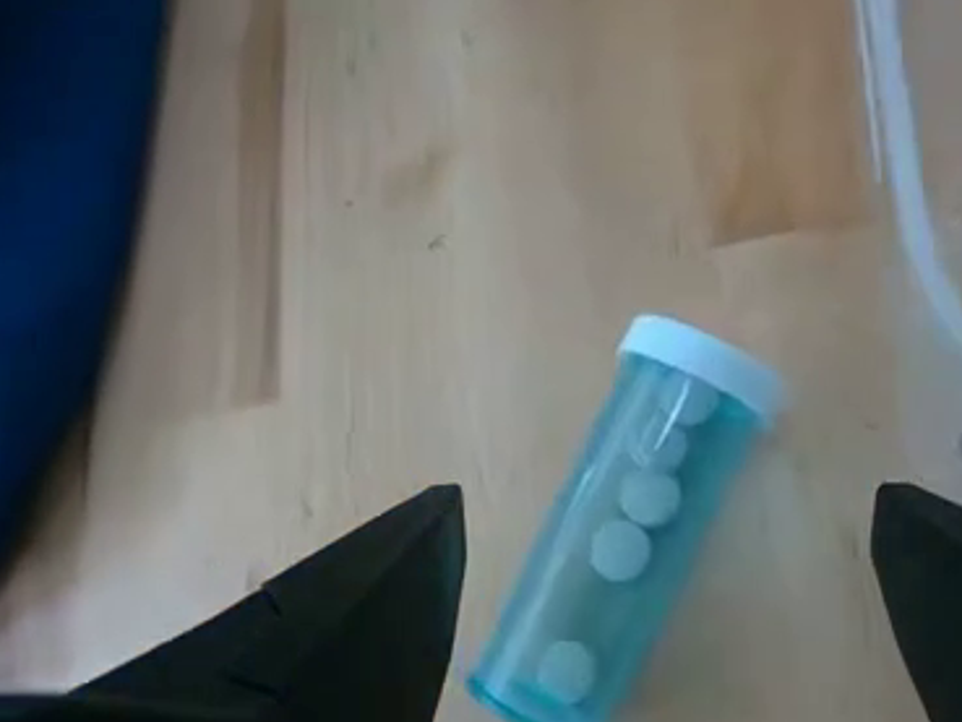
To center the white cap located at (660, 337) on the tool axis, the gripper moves 0.1 cm left and 1.7 cm up.
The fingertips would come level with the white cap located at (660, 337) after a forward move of 2.2 cm.
